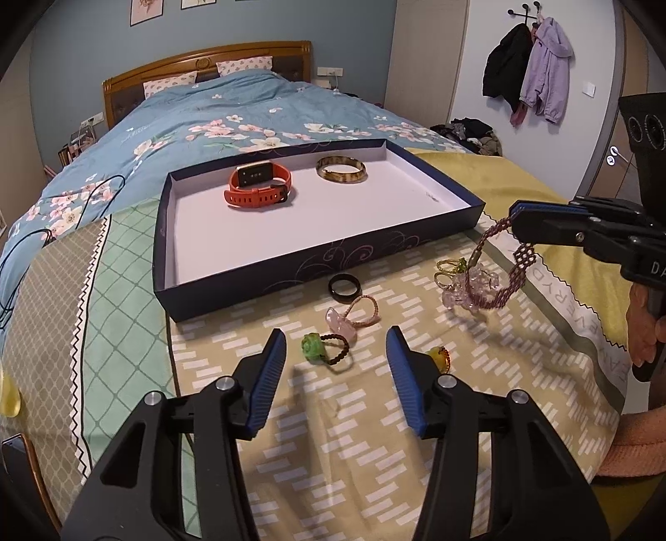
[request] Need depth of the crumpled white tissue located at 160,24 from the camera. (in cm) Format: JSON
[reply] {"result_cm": null}
[request] Quick one: the point at 299,273 or the point at 206,227, which is farther out from the camera? Format: JSON
[reply] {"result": "point at 206,227"}
[request] From the camera, how far is the point at 475,140 in cm? Format: JSON
[reply] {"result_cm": 135.1}
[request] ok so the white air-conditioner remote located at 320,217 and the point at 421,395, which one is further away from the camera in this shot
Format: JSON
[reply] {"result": null}
